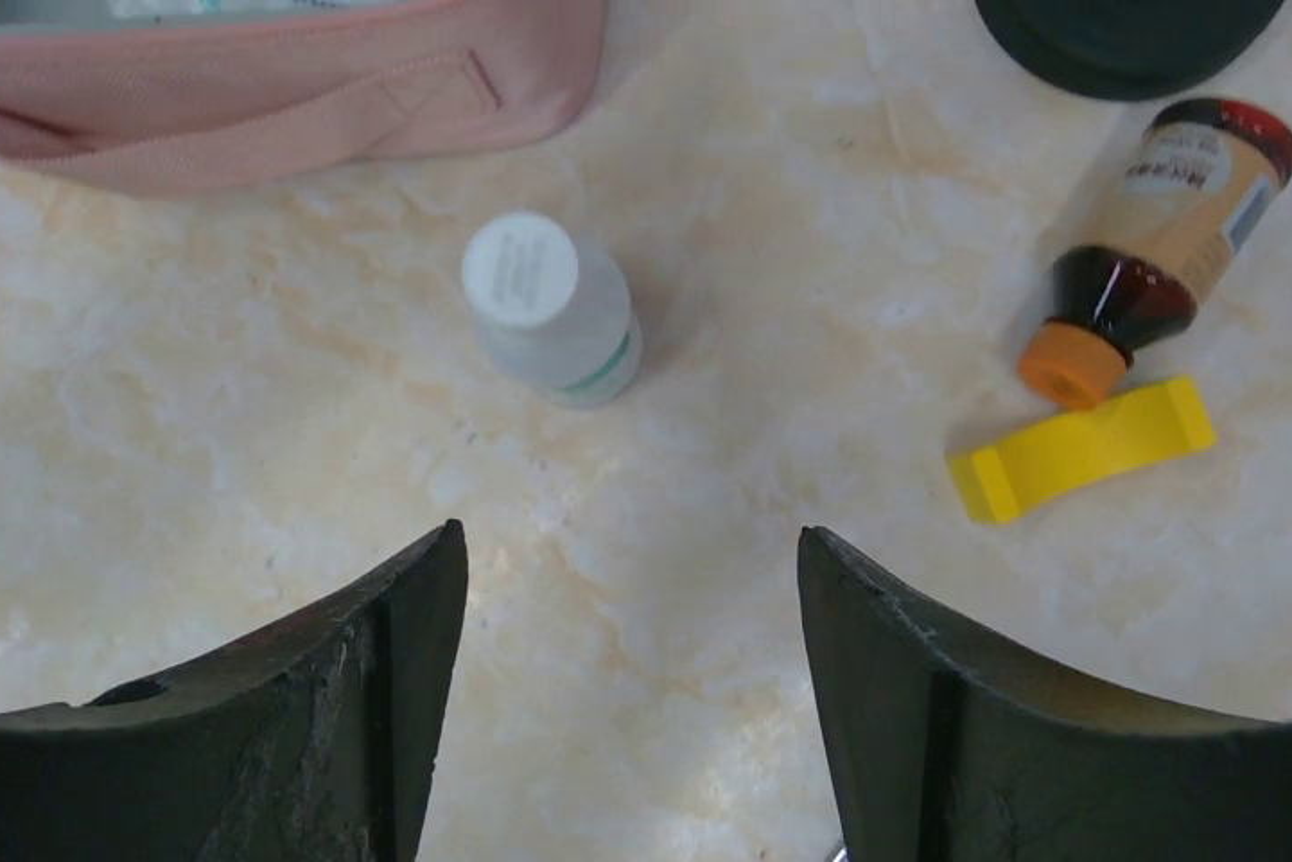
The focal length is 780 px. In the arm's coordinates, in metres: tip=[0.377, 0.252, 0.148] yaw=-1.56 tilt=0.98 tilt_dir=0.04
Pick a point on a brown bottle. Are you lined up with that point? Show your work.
Brown bottle: at (1219, 157)
Where the gripper would land if it went straight down: (652, 535)
Error right in the picture ≈ 0.172 m
Error up in the picture ≈ 0.114 m
Picture right, in the arm's axes = (cos(yaw), sin(yaw)) = (cos(-1.56), sin(-1.56)) = (0.011, -1.000)
Picture up, in the arm's axes = (-sin(yaw), cos(yaw)) = (1.000, 0.011)
Move = error right · picture right + error up · picture up = 0.172 · (0.011, -1.000) + 0.114 · (1.000, 0.011) = (0.116, -0.171) m
Goal = tip + move = (0.377, 0.252) + (0.116, -0.171) = (0.493, 0.081) m
Distance to move = √(0.116² + (-0.171)²) = 0.207 m
Lined up (within 0.02 m)? 0.207 ≥ 0.02, so no
